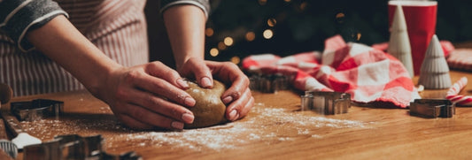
**Need the gingerbread man cookie cutter located at <326, 102>'s length. Give it in feet.**
around 0.3 ft

**Please tell me how long the metal cookie cutter located at <36, 109> is. Give it in feet.**
around 0.3 ft

